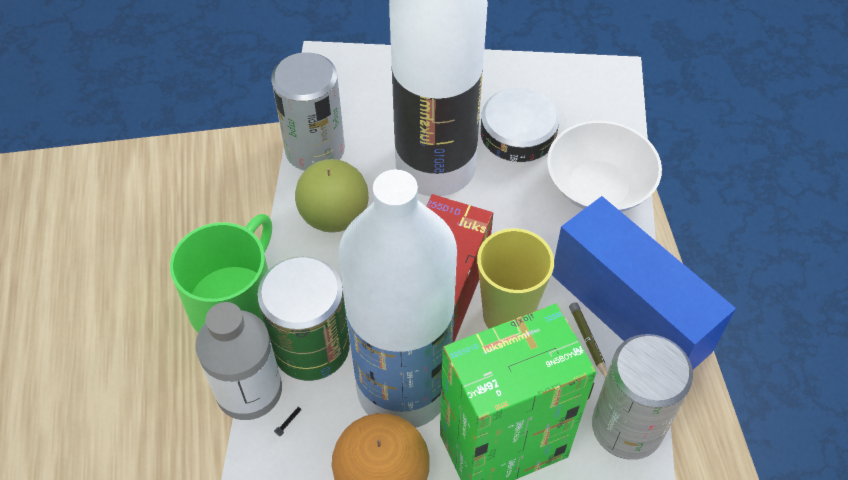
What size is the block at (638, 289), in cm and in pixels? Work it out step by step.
Actual size ≈ 18.2 cm
Edges: (562, 225), (712, 351)
Size in the image = √((712 - 562)² + (351 - 225)²) = 196 px
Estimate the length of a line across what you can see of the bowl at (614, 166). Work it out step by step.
Actual size ≈ 11.8 cm
Edges: (548, 161), (661, 170)
Size in the image = √((661 - 548)² + (170 - 161)²) = 113 px
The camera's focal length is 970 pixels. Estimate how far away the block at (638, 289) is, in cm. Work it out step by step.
Distance = focal length · actual size / size in the image = 970 · 18.2 / 196 = 90.1 cm
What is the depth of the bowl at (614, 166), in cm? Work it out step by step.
Distance = focal length · actual size / size in the image = 970 · 11.8 / 113 = 101.3 cm
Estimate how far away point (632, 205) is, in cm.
98.5
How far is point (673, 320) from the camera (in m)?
0.86
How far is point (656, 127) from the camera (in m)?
2.25
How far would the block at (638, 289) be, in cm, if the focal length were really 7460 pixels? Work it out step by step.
Distance = focal length · actual size / size in the image = 7460 · 18.2 / 196 = 692.7 cm
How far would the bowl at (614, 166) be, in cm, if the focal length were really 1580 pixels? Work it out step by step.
Distance = focal length · actual size / size in the image = 1580 · 11.8 / 113 = 165.0 cm
